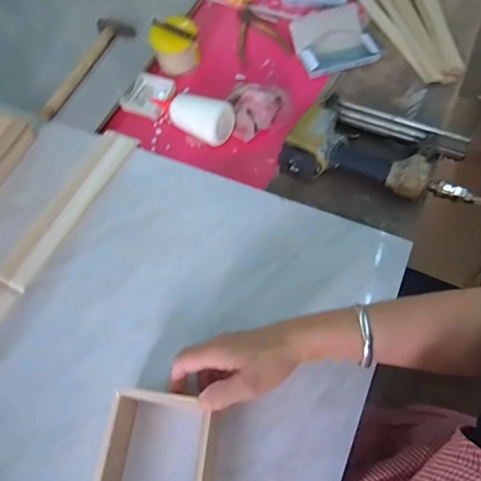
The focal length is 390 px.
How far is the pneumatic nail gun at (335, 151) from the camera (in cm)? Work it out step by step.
Edges: (278, 157), (480, 196)
Real size across the view: about 29.2 cm
Size in the image = sqrt((480 - 278)^2 + (196 - 157)^2) = 206 px
Distance from the camera = focal length * real size / size in the image = 390 * 29.2 / 206 = 55.3 cm
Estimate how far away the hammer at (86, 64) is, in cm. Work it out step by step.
Edges: (40, 115), (131, 25)
Real size across the view: about 22.6 cm
Size in the image = sqrt((131 - 40)^2 + (115 - 25)^2) = 128 px
Distance from the camera = focal length * real size / size in the image = 390 * 22.6 / 128 = 68.9 cm
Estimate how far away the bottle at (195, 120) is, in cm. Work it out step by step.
Edges: (172, 99), (232, 132)
Real size across the view: about 10.9 cm
Size in the image = sqrt((232 - 172)^2 + (132 - 99)^2) = 68 px
Distance from the camera = focal length * real size / size in the image = 390 * 10.9 / 68 = 62.5 cm
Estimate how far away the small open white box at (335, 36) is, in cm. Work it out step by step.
Edges: (296, 55), (372, 37)
Real size across the view: about 13.6 cm
Size in the image = sqrt((372 - 296)^2 + (55 - 37)^2) = 78 px
Distance from the camera = focal length * real size / size in the image = 390 * 13.6 / 78 = 68.0 cm
